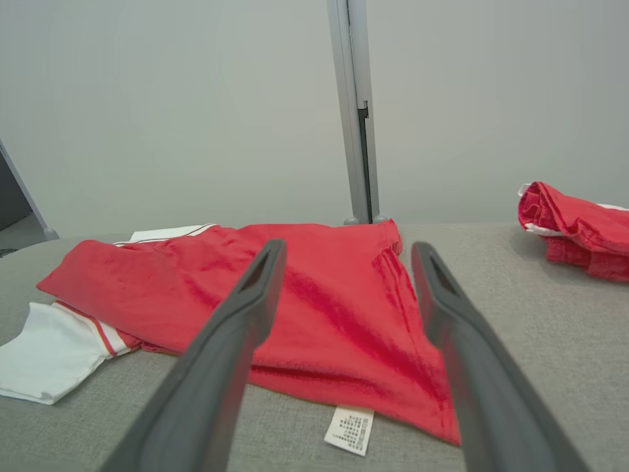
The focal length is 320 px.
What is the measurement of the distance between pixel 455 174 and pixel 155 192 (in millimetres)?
763

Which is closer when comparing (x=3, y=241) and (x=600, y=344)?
(x=600, y=344)

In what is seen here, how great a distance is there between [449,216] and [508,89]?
0.28 m

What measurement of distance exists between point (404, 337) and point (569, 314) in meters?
0.14

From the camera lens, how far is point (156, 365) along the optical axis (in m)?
0.27

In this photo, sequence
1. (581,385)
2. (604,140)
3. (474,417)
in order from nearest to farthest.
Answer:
1. (474,417)
2. (581,385)
3. (604,140)

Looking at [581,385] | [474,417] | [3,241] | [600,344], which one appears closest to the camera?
[474,417]

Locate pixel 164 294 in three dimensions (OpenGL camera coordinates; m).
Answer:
(-0.146, -0.057, -0.331)

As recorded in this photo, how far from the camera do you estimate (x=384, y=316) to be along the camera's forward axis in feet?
0.84

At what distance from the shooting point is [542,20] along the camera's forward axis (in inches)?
19.40

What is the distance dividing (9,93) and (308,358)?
1.13 metres

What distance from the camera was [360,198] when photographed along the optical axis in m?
0.75

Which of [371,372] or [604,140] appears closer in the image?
[371,372]

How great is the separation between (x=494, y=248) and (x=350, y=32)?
1.625ft

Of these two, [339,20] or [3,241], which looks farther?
[3,241]

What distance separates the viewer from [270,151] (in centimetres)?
75.0

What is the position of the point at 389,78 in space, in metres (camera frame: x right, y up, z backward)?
(0.146, 0.309, -0.609)

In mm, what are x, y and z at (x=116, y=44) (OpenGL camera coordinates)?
(-437, 424, -736)

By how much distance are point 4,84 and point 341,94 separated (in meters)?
0.89

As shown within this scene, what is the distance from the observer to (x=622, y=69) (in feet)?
1.59

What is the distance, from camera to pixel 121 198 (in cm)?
94.4

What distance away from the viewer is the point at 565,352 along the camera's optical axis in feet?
0.69

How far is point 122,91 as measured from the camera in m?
0.79
